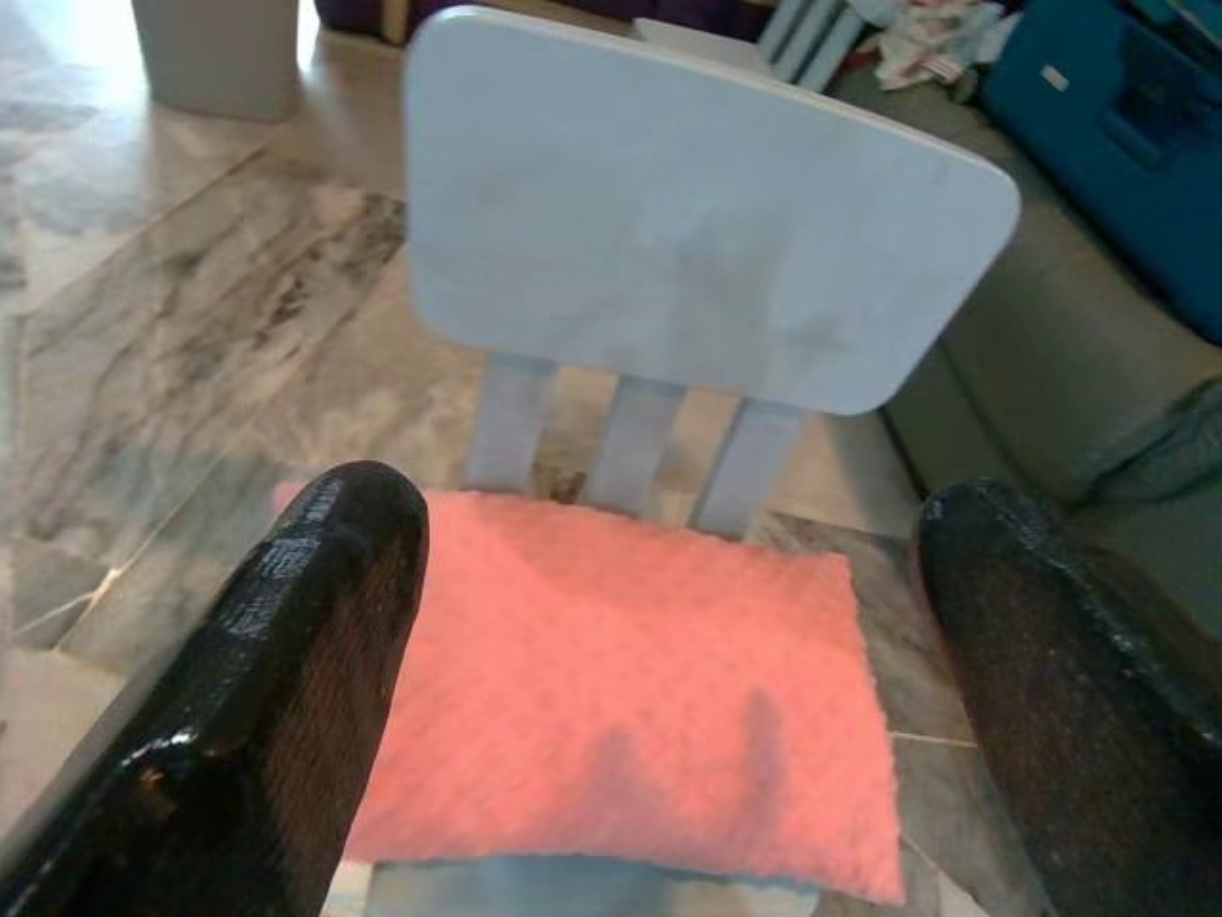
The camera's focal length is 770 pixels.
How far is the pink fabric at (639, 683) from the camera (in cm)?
48.1
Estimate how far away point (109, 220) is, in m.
1.05
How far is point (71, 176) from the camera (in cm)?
107.7
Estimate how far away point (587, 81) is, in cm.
38.4
